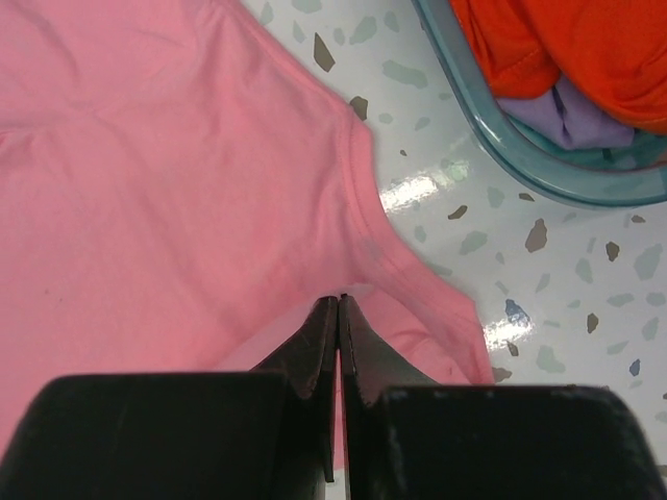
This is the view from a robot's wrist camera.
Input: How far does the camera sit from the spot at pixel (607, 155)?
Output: Somewhere near 0.258 m.
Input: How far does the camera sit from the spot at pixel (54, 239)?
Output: Somewhere near 0.295 m.
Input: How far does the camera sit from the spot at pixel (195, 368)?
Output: Somewhere near 0.291 m.
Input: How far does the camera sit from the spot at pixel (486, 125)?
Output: Somewhere near 0.188 m.
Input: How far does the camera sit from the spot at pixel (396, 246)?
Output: Somewhere near 0.276 m.
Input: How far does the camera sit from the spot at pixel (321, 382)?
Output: Somewhere near 0.076 m.
